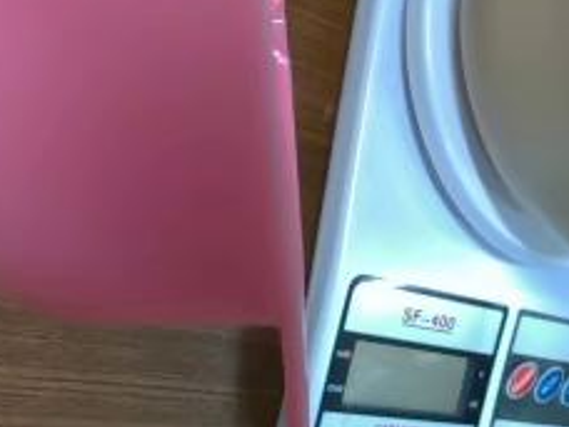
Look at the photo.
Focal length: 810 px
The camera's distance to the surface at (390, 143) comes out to 24.5 cm.
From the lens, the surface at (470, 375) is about 26.6 cm away.
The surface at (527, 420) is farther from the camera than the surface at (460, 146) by 4.4 cm.
